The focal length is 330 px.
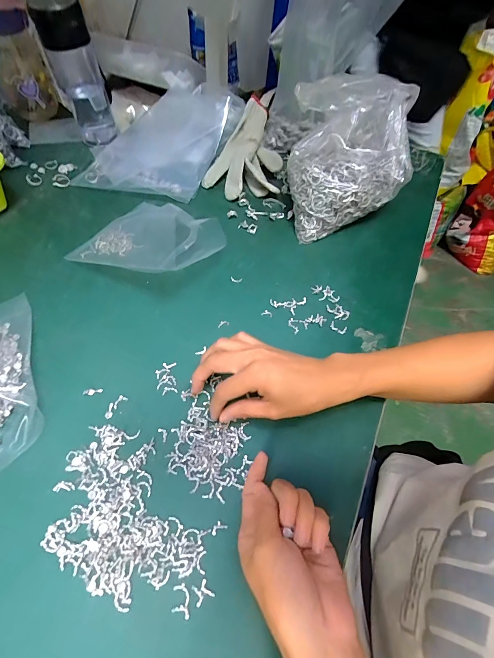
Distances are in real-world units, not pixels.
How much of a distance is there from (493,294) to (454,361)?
1.48 metres

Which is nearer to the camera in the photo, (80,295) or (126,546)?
(126,546)

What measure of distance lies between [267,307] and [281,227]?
0.16 m

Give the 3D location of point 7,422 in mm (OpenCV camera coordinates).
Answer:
(-234, 91, 319)

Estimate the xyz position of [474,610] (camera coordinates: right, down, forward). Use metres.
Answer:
(0.124, 0.154, 0.178)

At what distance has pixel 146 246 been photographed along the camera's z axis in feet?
1.48

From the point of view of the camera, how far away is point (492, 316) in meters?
1.45

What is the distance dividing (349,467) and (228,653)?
0.558 ft

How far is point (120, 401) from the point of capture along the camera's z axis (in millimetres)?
335

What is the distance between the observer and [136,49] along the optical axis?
0.64 meters

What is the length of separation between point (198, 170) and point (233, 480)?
17.95 inches

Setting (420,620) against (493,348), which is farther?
(493,348)

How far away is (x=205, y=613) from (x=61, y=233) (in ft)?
1.54

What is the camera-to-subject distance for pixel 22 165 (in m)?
0.53

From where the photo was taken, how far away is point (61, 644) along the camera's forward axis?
9.37 inches

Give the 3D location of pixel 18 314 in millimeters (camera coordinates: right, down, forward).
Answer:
(-267, -17, 382)

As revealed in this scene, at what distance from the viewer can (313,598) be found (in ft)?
0.68

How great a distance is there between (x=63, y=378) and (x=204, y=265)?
214 millimetres

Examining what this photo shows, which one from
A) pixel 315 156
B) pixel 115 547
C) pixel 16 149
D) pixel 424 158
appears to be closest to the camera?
pixel 115 547

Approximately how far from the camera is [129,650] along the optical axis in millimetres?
238

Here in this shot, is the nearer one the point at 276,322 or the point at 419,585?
the point at 419,585

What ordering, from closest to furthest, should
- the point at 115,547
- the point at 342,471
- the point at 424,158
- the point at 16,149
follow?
the point at 115,547 < the point at 342,471 < the point at 16,149 < the point at 424,158

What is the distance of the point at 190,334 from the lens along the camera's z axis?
384mm
